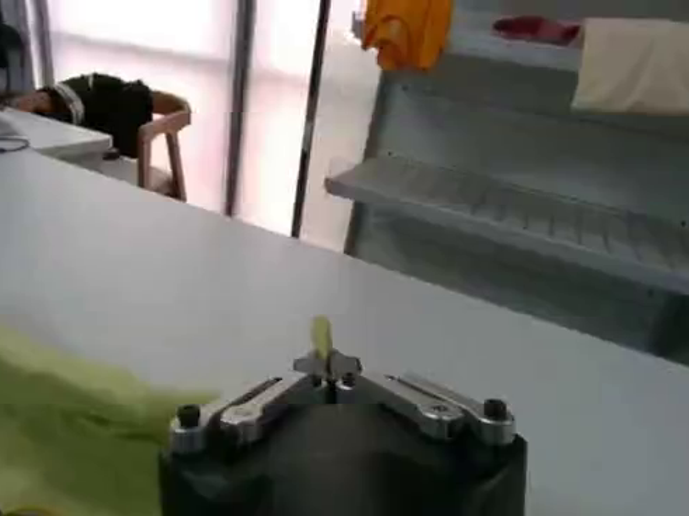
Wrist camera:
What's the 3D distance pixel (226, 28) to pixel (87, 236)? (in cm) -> 159.5 cm
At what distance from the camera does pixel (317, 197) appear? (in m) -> 1.619 m
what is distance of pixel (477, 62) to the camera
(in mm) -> 1293 mm
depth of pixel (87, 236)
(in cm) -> 53.5 cm
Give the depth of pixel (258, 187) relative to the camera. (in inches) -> 78.3 in
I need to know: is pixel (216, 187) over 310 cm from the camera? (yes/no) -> no
